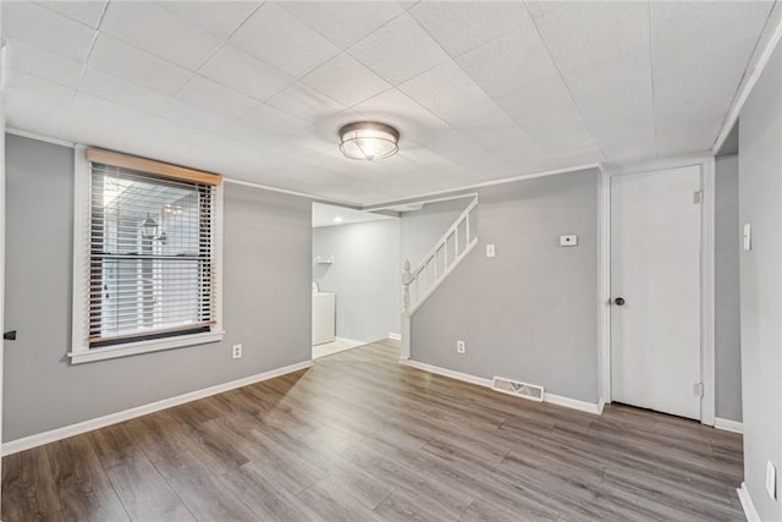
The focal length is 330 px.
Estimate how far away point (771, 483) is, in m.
1.403
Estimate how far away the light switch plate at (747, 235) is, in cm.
165.3
